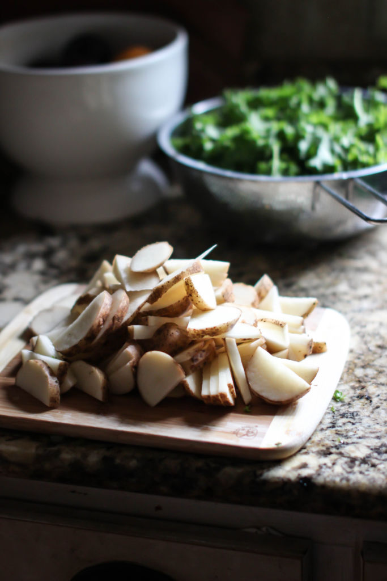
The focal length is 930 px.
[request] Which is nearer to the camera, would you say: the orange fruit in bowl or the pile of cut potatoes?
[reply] pile of cut potatoes
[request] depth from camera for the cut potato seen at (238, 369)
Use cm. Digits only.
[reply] 77.7
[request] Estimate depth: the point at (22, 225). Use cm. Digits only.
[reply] 117.2
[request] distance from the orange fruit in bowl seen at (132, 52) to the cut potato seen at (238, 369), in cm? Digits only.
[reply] 51.3
